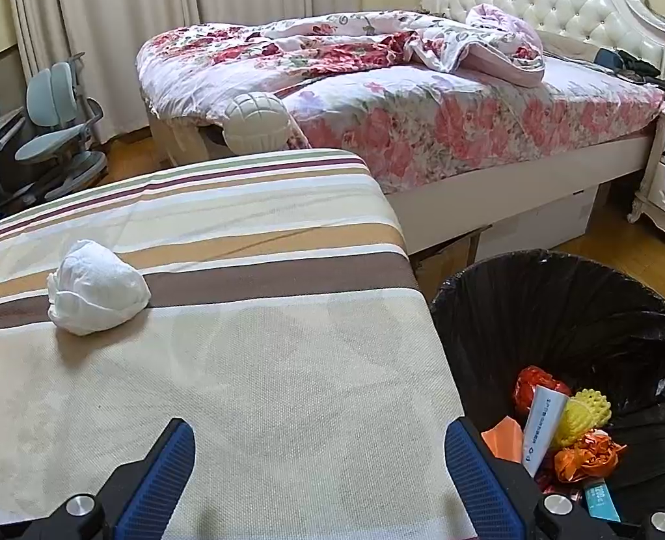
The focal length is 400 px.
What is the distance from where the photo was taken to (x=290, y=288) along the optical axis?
7.92 inches

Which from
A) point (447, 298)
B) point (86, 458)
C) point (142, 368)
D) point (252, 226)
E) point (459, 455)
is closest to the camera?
point (459, 455)

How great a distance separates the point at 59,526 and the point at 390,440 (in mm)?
112

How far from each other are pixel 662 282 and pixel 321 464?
1584mm

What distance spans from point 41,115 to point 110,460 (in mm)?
2616

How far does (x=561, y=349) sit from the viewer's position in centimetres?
35.3

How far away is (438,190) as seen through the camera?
31.54 inches

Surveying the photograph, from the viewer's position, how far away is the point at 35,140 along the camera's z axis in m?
1.811

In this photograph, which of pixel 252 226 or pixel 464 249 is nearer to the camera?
pixel 252 226

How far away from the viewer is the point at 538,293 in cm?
33.9

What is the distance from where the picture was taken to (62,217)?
0.985 ft

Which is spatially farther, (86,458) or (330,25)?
(330,25)

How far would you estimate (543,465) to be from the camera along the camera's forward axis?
268mm

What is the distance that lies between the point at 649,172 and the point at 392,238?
170.4 centimetres

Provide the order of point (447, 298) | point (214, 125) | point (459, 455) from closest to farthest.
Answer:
point (459, 455) → point (447, 298) → point (214, 125)

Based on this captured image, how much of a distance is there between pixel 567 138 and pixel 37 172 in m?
2.765

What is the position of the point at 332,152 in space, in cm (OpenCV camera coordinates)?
(0.1, -10.5, 34.7)

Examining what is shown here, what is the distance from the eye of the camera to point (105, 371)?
161 millimetres

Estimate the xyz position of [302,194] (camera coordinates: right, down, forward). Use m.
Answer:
(-0.021, -0.054, 0.281)

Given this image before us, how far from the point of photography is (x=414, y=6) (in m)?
2.558

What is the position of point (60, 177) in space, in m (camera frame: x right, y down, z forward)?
(-1.614, -0.609, 1.965)

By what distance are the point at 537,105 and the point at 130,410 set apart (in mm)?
971

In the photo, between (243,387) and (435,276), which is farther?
(435,276)
